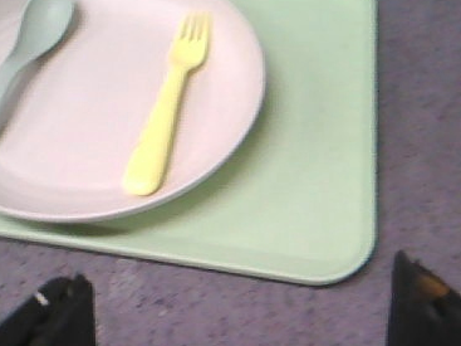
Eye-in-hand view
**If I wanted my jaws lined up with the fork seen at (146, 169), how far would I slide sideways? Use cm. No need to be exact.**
Roughly 5cm left.

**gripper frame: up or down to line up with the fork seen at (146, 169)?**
Move the gripper down.

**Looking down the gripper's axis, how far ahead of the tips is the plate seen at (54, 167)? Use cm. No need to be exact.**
Around 26cm to go.

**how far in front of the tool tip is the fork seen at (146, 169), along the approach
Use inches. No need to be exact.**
10in ahead.

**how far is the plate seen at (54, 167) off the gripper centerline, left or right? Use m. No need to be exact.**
Looks like 0.11m left.

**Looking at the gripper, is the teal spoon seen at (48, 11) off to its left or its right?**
Confirmed: left.

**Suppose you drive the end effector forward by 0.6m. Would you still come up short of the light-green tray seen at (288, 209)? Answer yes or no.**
No.

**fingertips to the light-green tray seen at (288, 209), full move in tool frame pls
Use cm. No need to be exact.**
Shift 3cm right, 9cm down and 23cm forward.

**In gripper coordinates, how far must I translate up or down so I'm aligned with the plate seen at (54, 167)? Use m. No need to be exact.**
It's 0.08m down in the gripper's frame.

